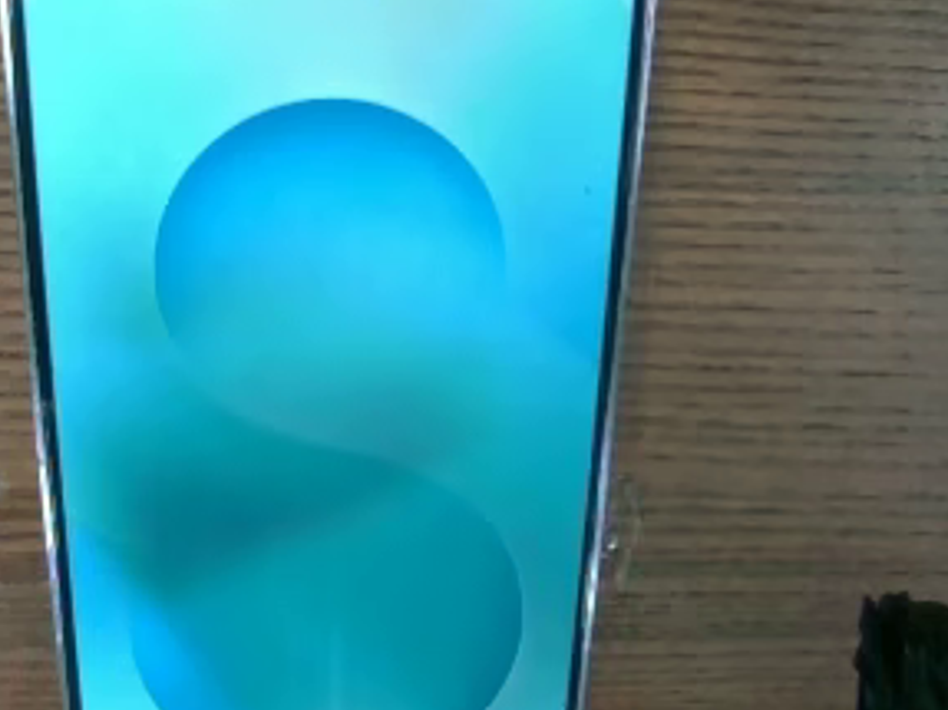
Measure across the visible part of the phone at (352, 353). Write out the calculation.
Physical size ≈ 7.0 cm
Endpoints: (31, 353), (612, 353)
Apparent size = 612 − 31 = 581 px
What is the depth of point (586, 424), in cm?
13.5
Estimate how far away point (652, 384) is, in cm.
14.4
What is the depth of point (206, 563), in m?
0.136
